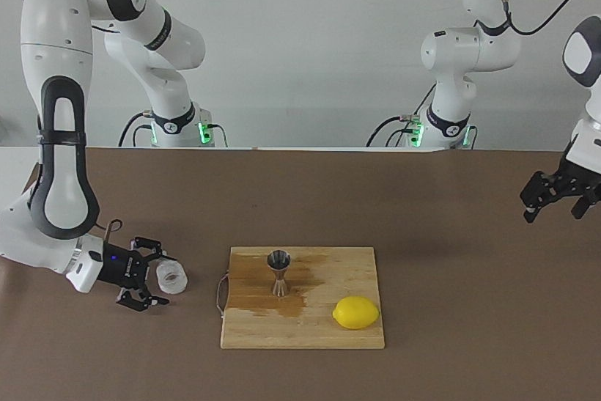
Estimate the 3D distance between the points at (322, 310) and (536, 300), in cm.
47.0
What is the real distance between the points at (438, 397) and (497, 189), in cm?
57.8
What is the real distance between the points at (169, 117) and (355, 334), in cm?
80.5
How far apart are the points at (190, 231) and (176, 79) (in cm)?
44.1
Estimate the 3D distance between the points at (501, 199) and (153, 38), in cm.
93.0
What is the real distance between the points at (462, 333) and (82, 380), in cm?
76.4
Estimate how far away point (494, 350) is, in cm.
91.3
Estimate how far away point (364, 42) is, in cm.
167.7
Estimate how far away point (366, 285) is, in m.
0.980
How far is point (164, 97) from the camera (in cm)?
121.3
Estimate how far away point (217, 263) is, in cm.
102.8
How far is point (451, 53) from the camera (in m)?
1.110
